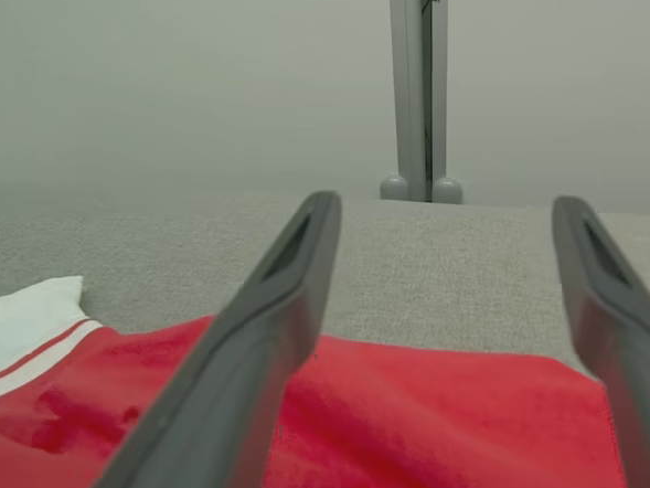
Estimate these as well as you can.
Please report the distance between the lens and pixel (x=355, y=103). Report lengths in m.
It's roughly 0.673 metres from the lens.
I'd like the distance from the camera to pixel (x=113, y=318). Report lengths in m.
About 0.326 metres.
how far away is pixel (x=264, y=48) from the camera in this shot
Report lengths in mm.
The camera is 671 millimetres from pixel (x=264, y=48).
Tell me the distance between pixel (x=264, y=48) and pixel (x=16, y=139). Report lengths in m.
0.421 metres
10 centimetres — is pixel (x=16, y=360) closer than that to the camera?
no
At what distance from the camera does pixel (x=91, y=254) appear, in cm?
The camera is 38.9 centimetres from pixel (x=91, y=254).
